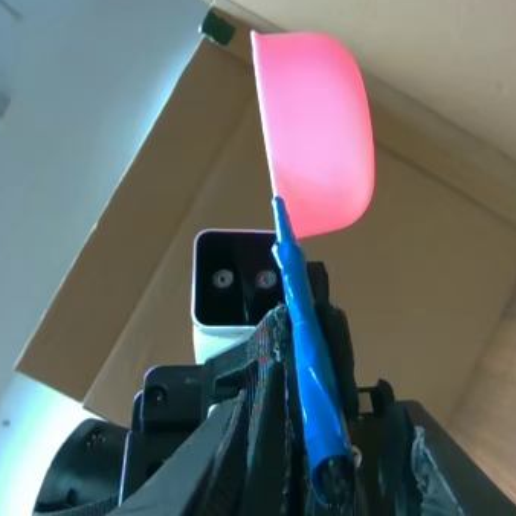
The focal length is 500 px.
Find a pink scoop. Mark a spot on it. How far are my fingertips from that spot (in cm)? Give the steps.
Where the fingertips would meet: pixel (322, 422), depth ≈ 9.5 cm
Pink scoop: pixel (306, 67), depth ≈ 16.1 cm
Ahead = object depth - fingertip depth = 16.1 - 9.5 = 6.6 cm
Right of the fingertips ≈ -0.5 cm
Down from the fingertips ≈ -9.1 cm
Straight-line distance = sqrt(ahead^2 + right^2 + down^2) = sqrt(6.6^2 + (-0.5)^2 + (-9.1)^2) = 11.3 cm
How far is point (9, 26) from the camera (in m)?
2.174
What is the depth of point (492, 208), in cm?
92.2
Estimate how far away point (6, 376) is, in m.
2.108
